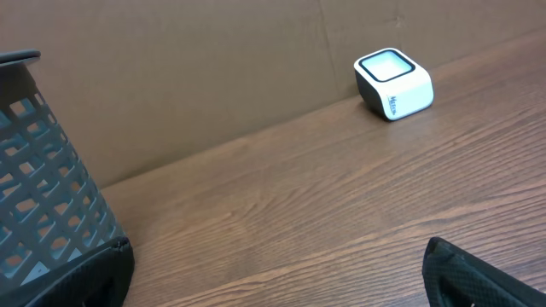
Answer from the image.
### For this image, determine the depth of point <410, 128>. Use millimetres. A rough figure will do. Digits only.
434

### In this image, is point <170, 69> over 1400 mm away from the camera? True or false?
false

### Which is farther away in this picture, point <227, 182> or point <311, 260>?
point <227, 182>

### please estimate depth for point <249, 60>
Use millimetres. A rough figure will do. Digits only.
578

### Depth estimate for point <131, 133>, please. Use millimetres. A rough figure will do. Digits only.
637

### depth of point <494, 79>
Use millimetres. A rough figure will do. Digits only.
474

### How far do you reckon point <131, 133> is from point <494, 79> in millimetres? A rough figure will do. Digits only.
733

